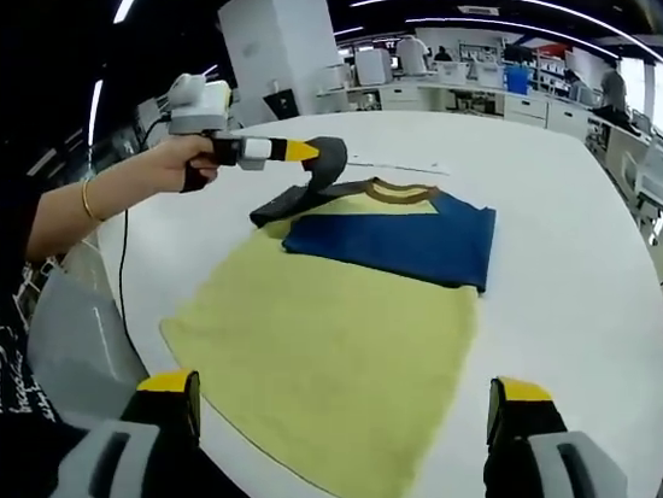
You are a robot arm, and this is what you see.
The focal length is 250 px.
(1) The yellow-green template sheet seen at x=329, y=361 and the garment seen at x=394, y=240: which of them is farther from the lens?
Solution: the garment
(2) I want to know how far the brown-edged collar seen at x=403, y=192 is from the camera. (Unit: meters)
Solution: 0.42 m
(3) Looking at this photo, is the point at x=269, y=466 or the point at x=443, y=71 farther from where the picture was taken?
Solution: the point at x=443, y=71
